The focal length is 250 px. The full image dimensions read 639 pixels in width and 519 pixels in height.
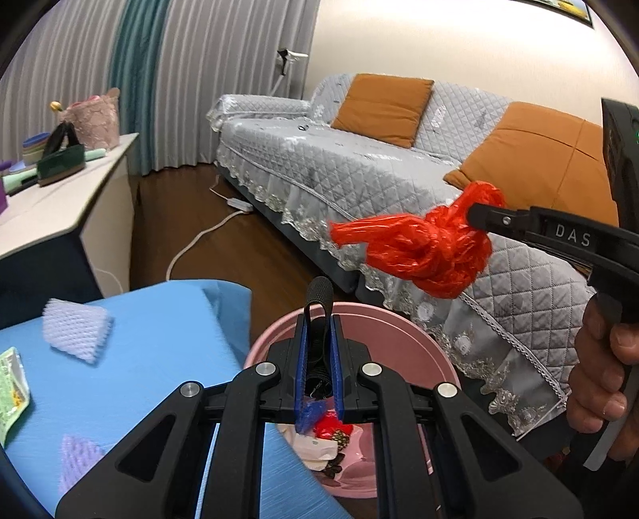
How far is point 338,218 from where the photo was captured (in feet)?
2.001

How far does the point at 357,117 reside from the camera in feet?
3.635

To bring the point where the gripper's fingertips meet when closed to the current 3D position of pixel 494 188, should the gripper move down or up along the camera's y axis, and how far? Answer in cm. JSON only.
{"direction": "up", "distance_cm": 8.8}

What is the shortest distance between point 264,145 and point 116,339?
85.2cm

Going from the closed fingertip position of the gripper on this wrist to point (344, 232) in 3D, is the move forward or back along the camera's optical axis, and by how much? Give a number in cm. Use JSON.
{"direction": "forward", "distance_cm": 4.8}

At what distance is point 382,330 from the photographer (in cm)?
33.3

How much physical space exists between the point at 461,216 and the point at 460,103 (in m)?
1.088

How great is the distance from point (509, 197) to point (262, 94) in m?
2.119

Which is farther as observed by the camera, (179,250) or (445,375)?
(179,250)

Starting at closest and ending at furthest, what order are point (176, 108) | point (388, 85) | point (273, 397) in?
point (273, 397)
point (388, 85)
point (176, 108)

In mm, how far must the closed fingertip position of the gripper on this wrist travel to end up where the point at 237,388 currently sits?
71

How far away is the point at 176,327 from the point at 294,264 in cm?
64.7

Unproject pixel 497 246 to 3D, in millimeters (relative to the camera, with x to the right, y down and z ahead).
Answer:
(286, -23, 320)

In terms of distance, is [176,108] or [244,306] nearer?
[244,306]

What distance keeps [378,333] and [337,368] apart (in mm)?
278

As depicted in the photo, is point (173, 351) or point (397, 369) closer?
point (173, 351)

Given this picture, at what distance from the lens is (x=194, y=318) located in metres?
0.226

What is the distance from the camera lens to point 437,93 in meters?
0.888

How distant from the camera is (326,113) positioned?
144.4 centimetres

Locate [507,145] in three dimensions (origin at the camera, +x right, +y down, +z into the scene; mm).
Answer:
(397, -243, 363)

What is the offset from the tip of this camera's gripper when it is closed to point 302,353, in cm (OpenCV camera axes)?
(-0.6, 0.0, -4.3)

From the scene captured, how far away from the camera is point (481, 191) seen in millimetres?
149

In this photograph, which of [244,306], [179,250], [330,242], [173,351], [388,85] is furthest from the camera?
[388,85]

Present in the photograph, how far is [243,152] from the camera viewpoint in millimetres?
1021

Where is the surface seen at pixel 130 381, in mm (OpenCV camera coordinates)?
(-166, 106, 148)

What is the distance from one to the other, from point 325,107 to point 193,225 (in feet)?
3.864

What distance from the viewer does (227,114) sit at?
1243mm
